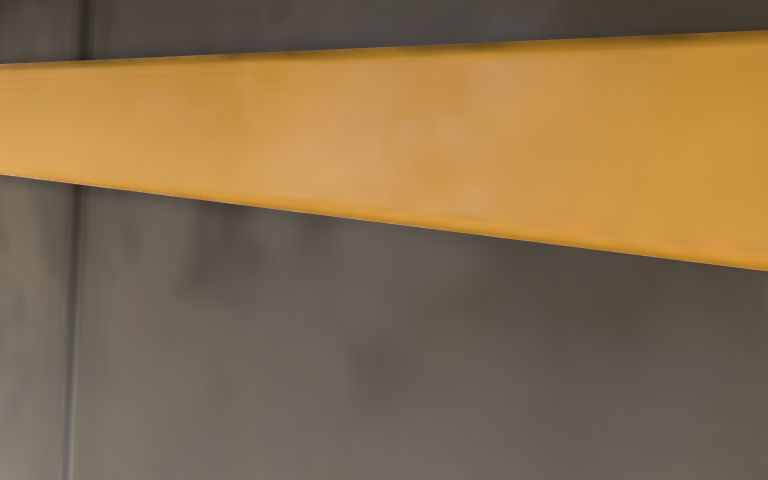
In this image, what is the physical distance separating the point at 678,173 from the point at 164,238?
181 mm

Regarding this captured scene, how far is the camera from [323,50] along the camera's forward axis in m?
0.205

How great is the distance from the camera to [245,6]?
0.229 metres

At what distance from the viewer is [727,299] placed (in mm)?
151

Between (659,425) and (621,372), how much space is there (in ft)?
0.047

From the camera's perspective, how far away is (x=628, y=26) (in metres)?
0.161

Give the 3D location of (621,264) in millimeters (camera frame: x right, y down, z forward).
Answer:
(56, 6, 163)

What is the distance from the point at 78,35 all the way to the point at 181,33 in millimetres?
64

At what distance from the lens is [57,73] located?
0.279m

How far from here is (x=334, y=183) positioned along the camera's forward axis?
0.661ft

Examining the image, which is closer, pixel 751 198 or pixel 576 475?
pixel 751 198

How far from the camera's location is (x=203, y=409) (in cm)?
24.6

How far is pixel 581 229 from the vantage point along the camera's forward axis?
0.529ft

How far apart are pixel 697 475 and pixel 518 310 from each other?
0.055m

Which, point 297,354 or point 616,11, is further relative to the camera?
point 297,354

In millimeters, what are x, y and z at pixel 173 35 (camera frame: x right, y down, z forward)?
(-76, -74, 250)

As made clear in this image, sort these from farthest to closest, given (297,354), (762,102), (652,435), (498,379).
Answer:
(297,354) → (498,379) → (652,435) → (762,102)

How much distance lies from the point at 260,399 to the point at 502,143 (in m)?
0.120

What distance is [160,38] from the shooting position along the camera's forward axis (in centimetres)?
25.4

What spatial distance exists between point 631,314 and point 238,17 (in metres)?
0.158

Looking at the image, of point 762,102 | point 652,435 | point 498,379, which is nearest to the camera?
point 762,102

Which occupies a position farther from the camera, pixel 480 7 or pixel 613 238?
pixel 480 7

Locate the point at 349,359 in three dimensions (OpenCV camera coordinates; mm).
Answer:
(-10, 36, 209)
